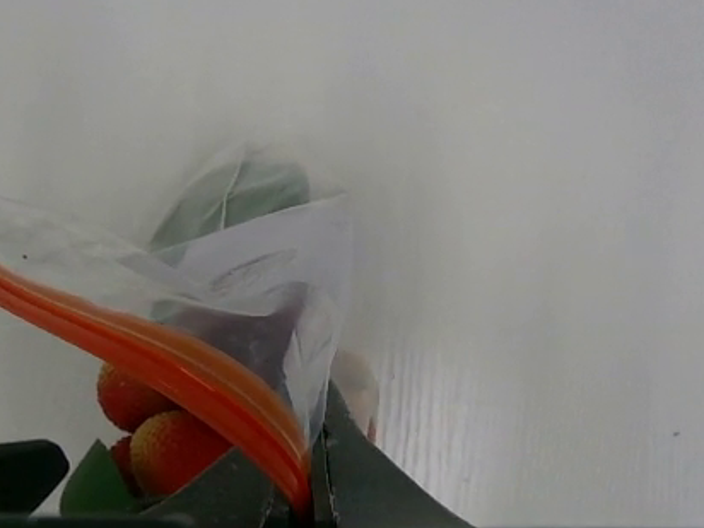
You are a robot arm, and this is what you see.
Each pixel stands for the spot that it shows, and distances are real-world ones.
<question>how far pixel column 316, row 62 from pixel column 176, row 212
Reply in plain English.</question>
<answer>approx 11.3 cm</answer>
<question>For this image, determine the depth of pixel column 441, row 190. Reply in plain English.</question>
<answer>About 37.2 cm.</answer>
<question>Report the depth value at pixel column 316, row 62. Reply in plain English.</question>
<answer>37.2 cm from the camera.</answer>
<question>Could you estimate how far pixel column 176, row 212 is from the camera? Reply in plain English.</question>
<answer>It's 34.3 cm away.</answer>
